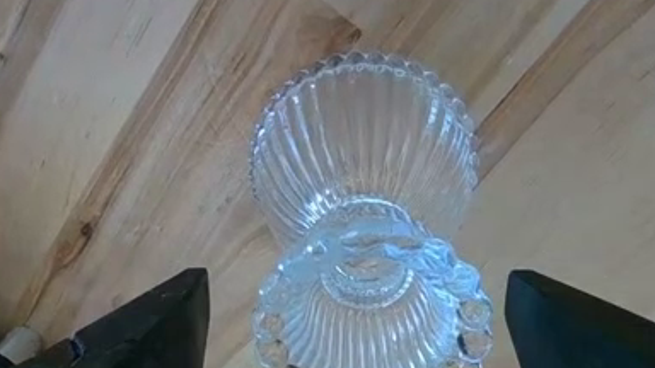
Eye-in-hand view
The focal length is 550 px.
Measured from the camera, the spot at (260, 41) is 162 millimeters away.
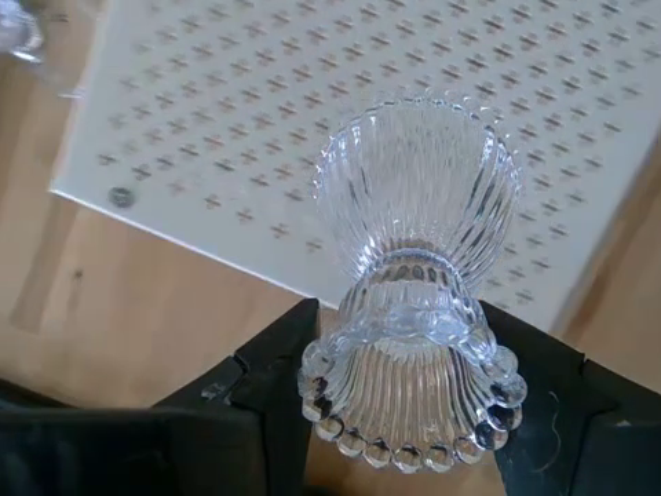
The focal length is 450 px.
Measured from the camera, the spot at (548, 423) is 68 millimeters away.
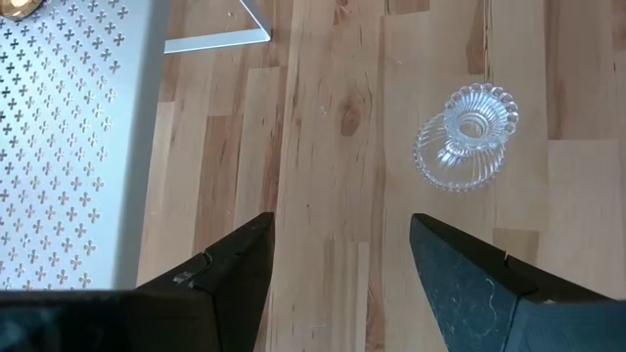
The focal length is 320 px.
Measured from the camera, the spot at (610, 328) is 42 millimeters away.
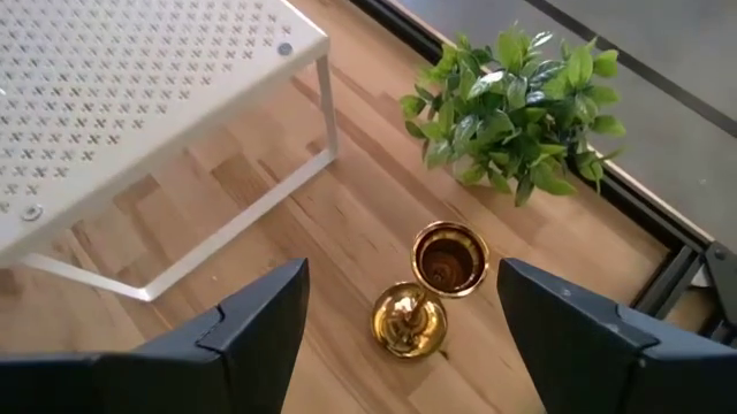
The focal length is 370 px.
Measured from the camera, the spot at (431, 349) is 308 millimeters away.
